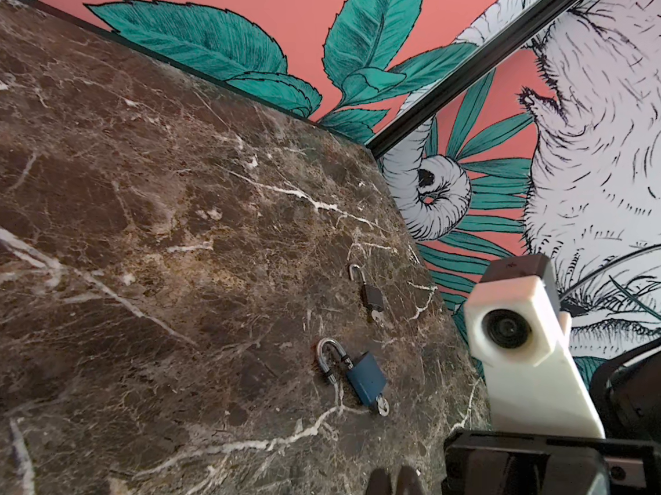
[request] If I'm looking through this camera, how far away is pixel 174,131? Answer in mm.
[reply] Looks like 406 millimeters.
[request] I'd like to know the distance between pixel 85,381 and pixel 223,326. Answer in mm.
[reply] I get 102 millimeters.
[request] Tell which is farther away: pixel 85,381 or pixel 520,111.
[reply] I think pixel 520,111.
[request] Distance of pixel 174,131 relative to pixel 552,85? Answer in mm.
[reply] ~636 millimeters
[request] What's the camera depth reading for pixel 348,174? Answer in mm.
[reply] Approximately 663 millimeters.
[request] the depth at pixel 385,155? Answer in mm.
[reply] I'd say 869 millimeters.
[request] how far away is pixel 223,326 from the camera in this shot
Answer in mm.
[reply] Roughly 332 millimeters.
